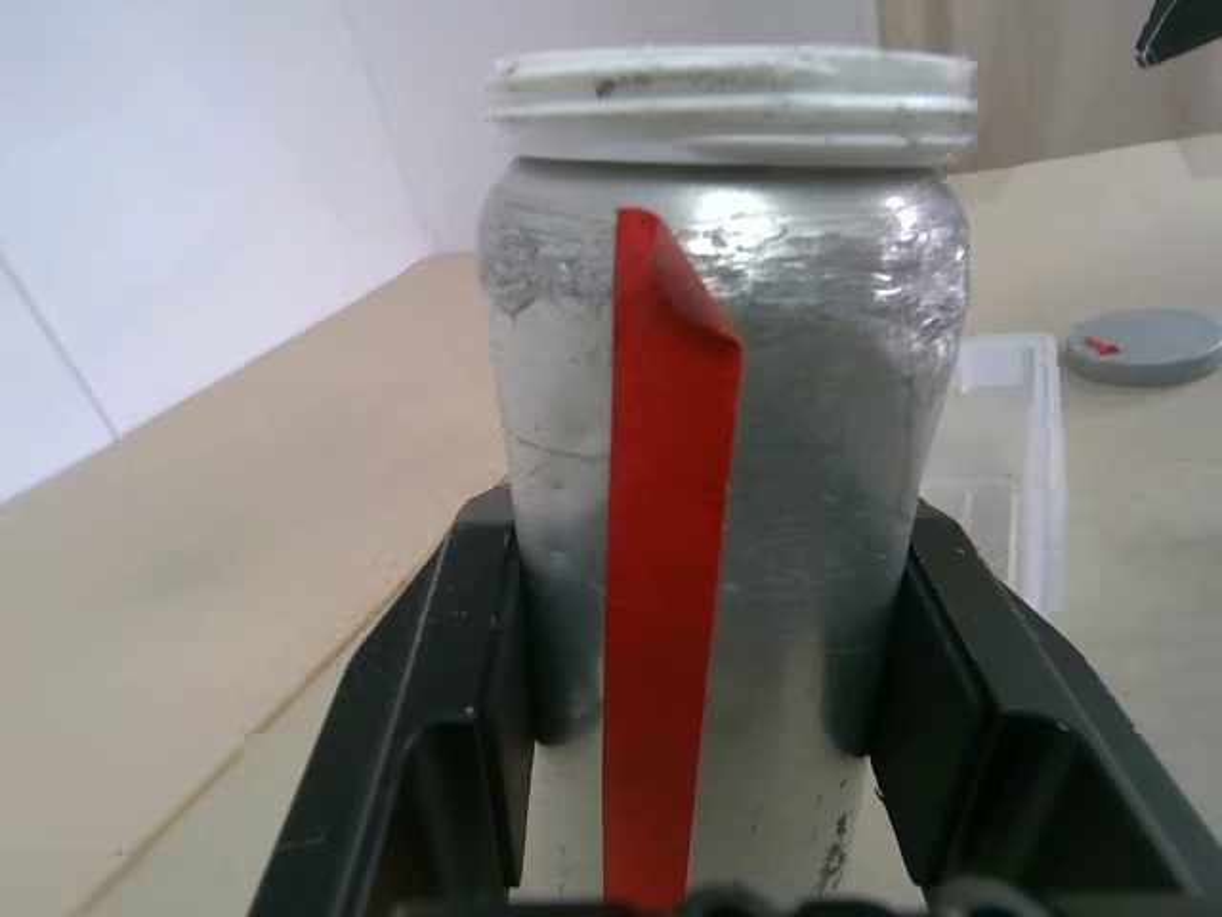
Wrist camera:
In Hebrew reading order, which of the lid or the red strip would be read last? the red strip
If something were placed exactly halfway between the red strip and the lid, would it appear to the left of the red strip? no
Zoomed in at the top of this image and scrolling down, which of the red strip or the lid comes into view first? the lid
